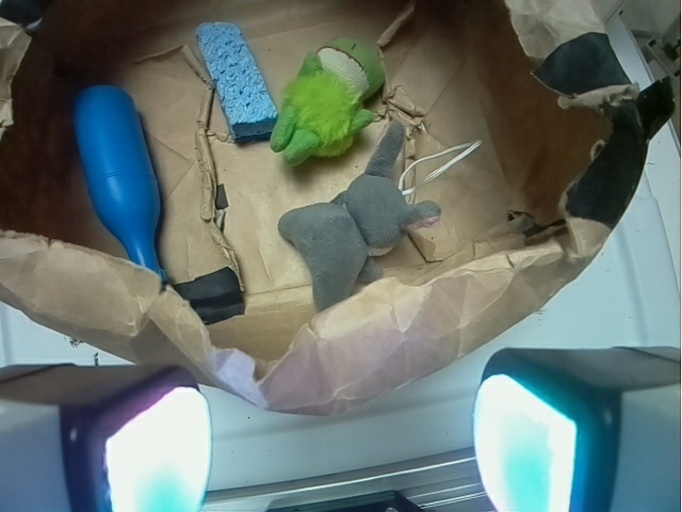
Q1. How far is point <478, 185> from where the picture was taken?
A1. 190 millimeters

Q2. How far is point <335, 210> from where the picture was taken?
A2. 167 millimeters

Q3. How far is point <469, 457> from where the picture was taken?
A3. 172 millimeters

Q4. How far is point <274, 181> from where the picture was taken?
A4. 199 millimeters

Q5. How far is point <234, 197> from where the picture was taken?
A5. 198 millimeters

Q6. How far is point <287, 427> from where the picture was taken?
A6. 180 millimeters

